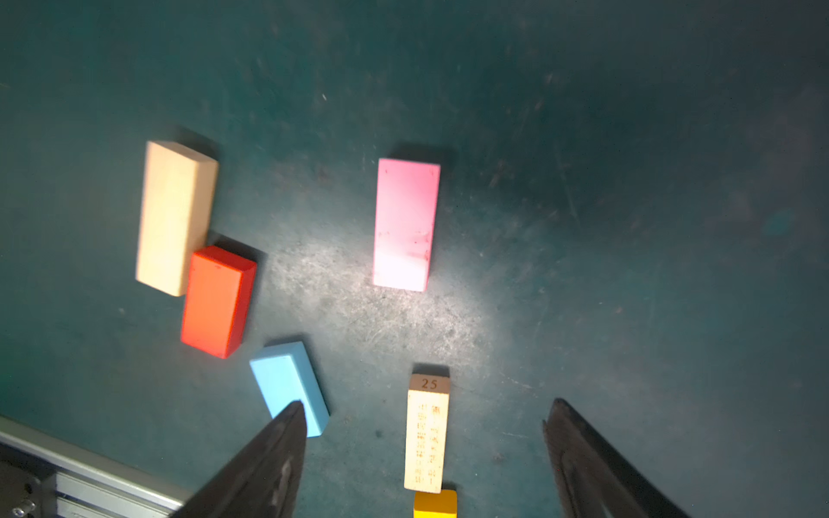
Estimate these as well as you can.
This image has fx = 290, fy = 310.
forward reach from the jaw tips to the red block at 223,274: 8 cm.
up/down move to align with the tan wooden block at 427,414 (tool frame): Down by 7 cm.
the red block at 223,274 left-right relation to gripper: Left.
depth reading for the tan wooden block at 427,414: 18 cm.
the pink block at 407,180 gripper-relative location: Left by 1 cm, up by 6 cm and forward by 7 cm.
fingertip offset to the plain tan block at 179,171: Left by 12 cm, up by 6 cm and forward by 8 cm.
